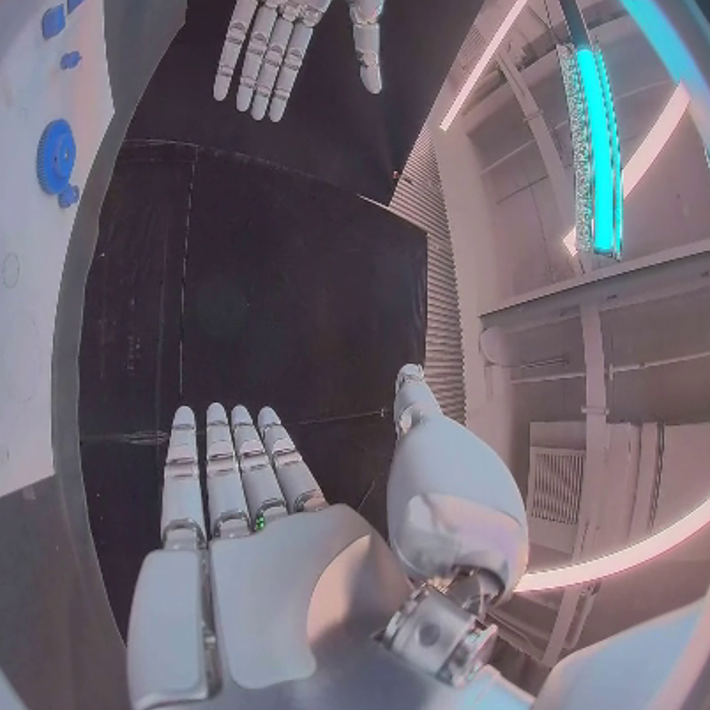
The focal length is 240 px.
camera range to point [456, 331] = 1.64 meters
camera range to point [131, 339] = 0.51 meters
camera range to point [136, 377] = 0.52 meters
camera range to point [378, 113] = 0.80 meters
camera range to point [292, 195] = 0.82 meters
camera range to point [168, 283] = 0.59 meters
